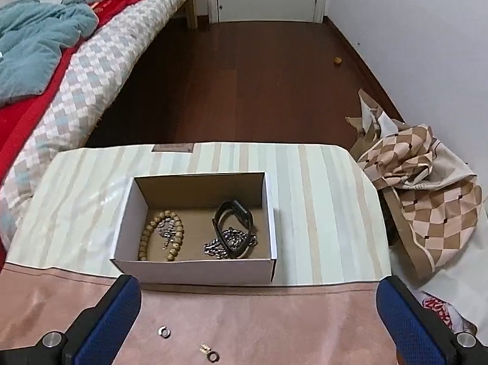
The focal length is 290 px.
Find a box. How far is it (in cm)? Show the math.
Pixel: (193, 195)
Edges: (194, 174), (194, 284)
Apparent size = 284 - 174 = 110 px
Actual size ≈ 13.4 cm
Distance = focal length * actual size / apparent size = 290 * 13.4 / 110 = 35.3 cm
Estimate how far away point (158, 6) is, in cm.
105.4
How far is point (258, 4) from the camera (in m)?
1.941
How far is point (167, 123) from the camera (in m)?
1.221
